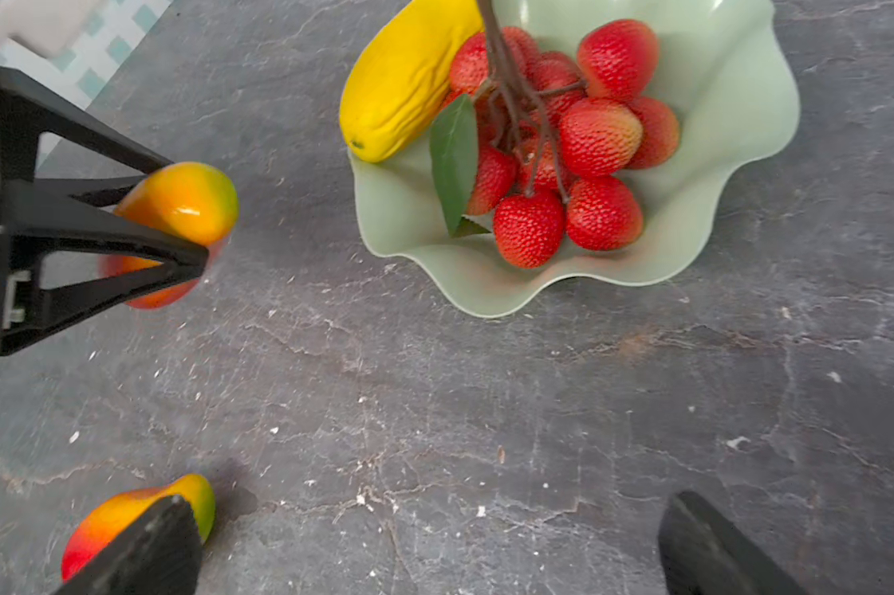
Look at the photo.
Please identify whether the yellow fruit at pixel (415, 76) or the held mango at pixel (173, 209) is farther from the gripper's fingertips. the yellow fruit
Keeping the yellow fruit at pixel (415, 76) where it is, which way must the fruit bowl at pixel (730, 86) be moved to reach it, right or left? left
